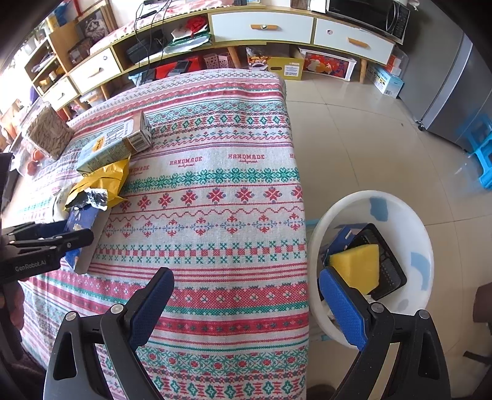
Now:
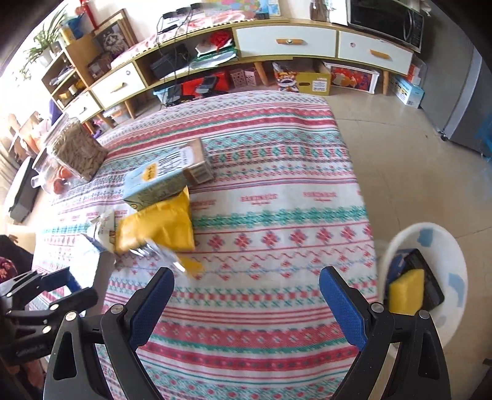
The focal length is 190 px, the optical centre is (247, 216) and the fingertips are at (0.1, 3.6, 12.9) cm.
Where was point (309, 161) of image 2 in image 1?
[242, 127]
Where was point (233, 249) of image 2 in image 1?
[156, 207]
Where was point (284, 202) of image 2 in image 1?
[208, 164]
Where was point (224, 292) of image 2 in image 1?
[145, 248]
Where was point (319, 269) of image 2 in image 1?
[235, 227]
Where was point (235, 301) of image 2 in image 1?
[153, 257]
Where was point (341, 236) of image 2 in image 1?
[263, 196]
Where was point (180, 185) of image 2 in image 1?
[121, 153]
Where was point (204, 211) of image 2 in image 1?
[139, 175]
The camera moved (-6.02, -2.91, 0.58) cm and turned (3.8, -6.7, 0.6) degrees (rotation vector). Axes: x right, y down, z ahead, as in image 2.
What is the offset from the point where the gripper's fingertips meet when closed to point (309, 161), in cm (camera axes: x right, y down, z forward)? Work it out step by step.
Match in image 1: (242, 127)
Lens distortion: too large to triangulate
Depth by eye ≈ 22.7 cm
Right of the camera ≈ 8.0 cm
Down from the camera ≈ -7.1 cm
From the fingertips = (right, down, depth) − fingertips = (8.0, -7.1, 22.7) − (0.1, 3.6, 12.9) = (7.9, -10.7, 9.8) cm
Would the fingertips close on that exact spot? no
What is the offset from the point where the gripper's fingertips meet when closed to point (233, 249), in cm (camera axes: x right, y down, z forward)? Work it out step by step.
Match in image 1: (156, 207)
Lens distortion: too large to triangulate
Depth by eye ≈ 19.1 cm
Right of the camera = (x − centre x) × depth / focal length = (233 − 247) × 19.1 / 190 = -1.4 cm
Down from the camera = (y − centre y) × depth / focal length = (249 − 216) × 19.1 / 190 = 3.3 cm
From the fingertips = (right, down, depth) − fingertips = (-1.4, 3.3, 19.1) − (0.1, 3.6, 12.9) = (-1.5, -0.3, 6.2) cm
Would the fingertips close on that exact spot? no
